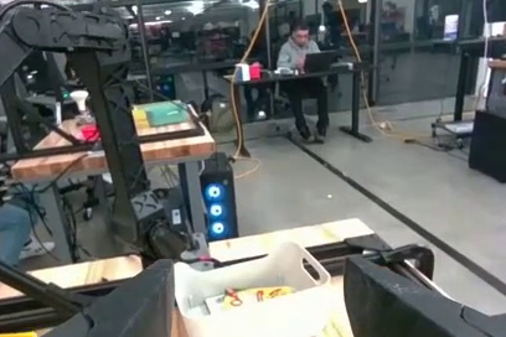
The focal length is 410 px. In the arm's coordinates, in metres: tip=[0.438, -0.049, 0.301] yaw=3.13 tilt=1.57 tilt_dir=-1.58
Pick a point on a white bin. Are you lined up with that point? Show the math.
White bin: pixel (243, 331)
Going straight down, the gripper lands: below the image
Offset right in the image ≈ -0.024 m
Offset up in the image ≈ 0.306 m
Image right, in the arm's axes = (cos(yaw), sin(yaw)) = (cos(3.13), sin(3.13)) = (-1.000, 0.012)
Image up, in the arm's axes = (-sin(yaw), cos(yaw)) = (-0.012, -1.000)
Move = offset right · image right + offset up · image up = -0.024 · (-1.000, 0.012) + 0.306 · (-0.012, -1.000) = (0.020, -0.306) m
Target = tip + move = (0.438, -0.049) + (0.020, -0.306) = (0.458, -0.355) m
Distance to move = √(0.020² + (-0.306)²) = 0.307 m
Lined up (within 0.02 m)? 0.307 ≥ 0.02, so no
